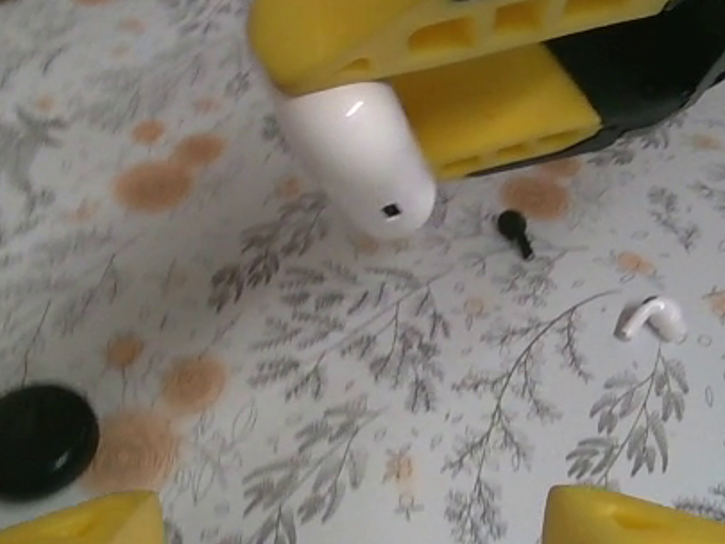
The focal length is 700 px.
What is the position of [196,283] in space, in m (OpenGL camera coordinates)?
(-0.084, -0.006, -0.348)

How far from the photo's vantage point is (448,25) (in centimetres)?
10.7

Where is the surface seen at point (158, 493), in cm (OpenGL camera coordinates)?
(-8.0, -8.6, -27.0)

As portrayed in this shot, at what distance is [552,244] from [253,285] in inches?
6.38

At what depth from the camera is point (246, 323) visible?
0.332 m

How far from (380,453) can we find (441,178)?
0.490 feet

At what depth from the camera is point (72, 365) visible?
31.0cm

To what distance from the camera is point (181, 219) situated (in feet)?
1.249

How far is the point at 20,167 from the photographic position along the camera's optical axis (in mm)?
405

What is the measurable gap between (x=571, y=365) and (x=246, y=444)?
152 millimetres

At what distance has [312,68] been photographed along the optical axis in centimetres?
10.7

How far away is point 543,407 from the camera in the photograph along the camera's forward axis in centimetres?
30.7

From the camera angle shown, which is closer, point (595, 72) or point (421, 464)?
point (595, 72)

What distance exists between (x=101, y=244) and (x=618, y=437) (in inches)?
10.58

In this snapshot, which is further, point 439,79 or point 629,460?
point 629,460

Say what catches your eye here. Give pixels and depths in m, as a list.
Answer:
- disc (33, 441): 0.260 m

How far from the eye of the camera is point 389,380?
313mm

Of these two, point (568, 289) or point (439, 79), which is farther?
point (568, 289)
